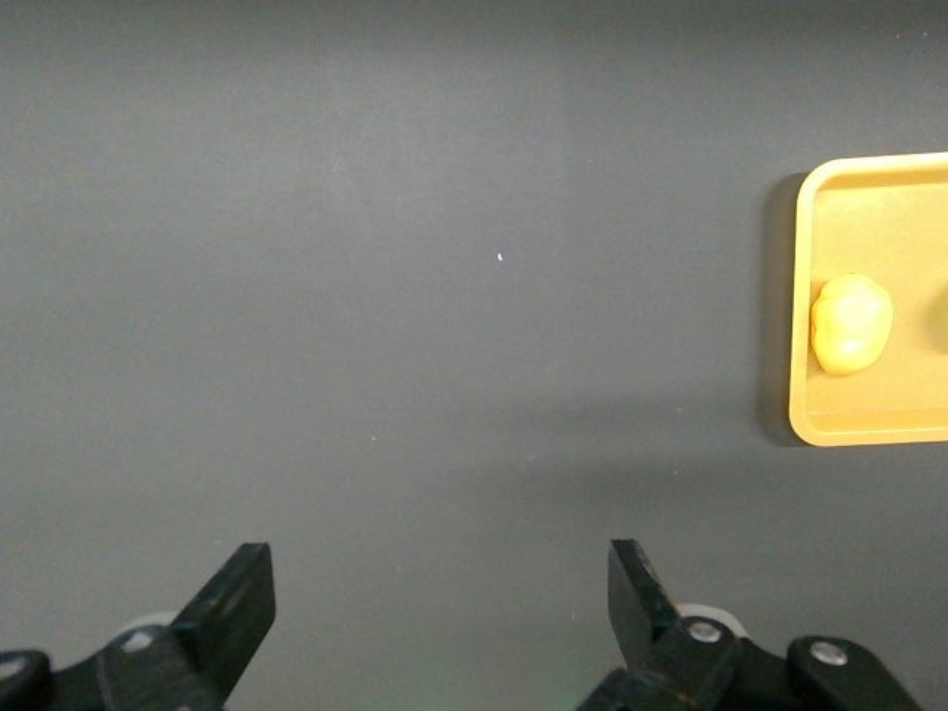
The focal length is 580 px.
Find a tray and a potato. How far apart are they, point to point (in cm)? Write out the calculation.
Tray: at (889, 208), depth ≈ 53.0 cm
Potato: at (852, 325), depth ≈ 50.0 cm
Offset across the image ≈ 12.4 cm
Depth offset = 53.0 - 50.0 = 3.0 cm
Total distance = √(offset across the image² + depth offset²) = √(12.4² + 3.0²) = 12.8 cm
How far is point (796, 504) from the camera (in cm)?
58.2
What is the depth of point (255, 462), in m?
0.590
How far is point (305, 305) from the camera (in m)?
0.562
